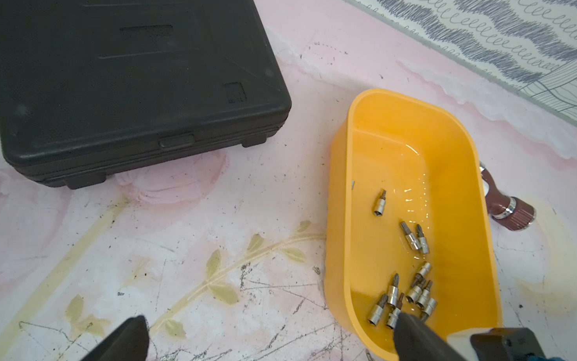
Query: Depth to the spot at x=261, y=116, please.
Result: Approximately 24 cm.
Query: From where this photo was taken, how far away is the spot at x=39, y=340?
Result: Approximately 19 cm.
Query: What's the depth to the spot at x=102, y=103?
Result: Approximately 19 cm.
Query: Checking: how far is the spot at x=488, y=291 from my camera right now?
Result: Approximately 27 cm.
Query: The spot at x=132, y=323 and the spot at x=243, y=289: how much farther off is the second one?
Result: Approximately 17 cm.
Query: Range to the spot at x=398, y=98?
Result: Approximately 30 cm.
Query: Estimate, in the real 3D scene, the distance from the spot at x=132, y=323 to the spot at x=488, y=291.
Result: Approximately 31 cm.
